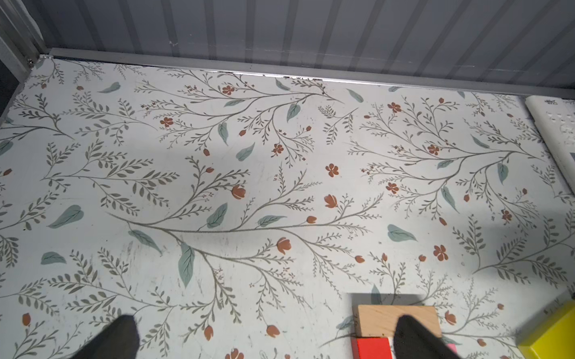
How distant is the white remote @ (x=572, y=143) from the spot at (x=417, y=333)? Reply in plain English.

The direct distance between the spot at (x=417, y=333) and the white remote @ (x=572, y=143) works out to 47.2 cm.

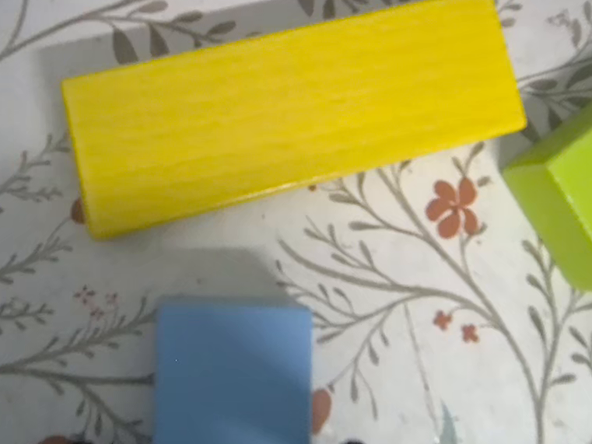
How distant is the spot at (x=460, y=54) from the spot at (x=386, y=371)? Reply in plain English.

The direct distance between the spot at (x=386, y=371) and the spot at (x=460, y=54) works out to 6.4 cm.

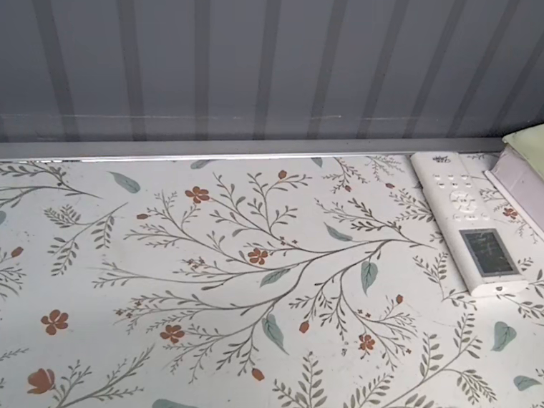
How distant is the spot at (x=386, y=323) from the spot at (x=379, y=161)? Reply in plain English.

The direct distance between the spot at (x=379, y=161) and the spot at (x=386, y=323) works out to 17.9 cm.

